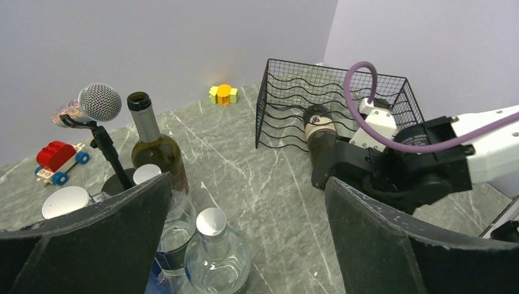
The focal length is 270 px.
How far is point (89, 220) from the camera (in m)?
0.081
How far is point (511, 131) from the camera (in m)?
0.252
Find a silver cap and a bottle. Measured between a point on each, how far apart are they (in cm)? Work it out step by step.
Silver cap: pixel (69, 199), depth ~ 21.4 cm
Bottle: pixel (218, 261), depth ~ 32.8 cm
Difference in the image plane ~ 14.5 cm
Depth difference = 32.8 - 21.4 = 11.4 cm
Total distance = sqrt(difference in the image plane**2 + depth difference**2) = sqrt(14.5**2 + 11.4**2) = 18.4 cm
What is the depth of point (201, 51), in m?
0.709
